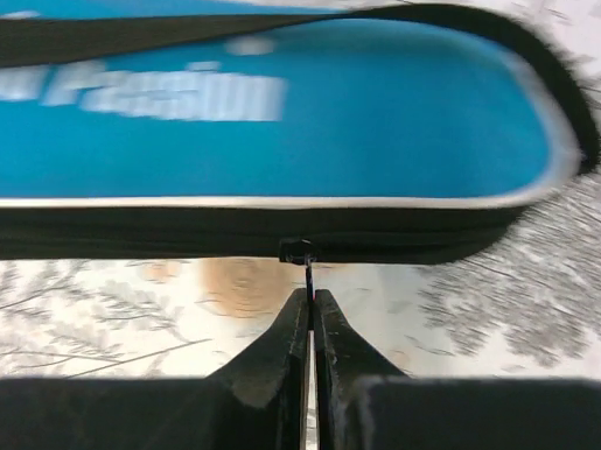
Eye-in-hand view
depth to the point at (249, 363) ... 86mm
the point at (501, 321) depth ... 190mm
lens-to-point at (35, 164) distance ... 198mm
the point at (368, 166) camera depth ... 188mm
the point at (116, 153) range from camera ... 197mm
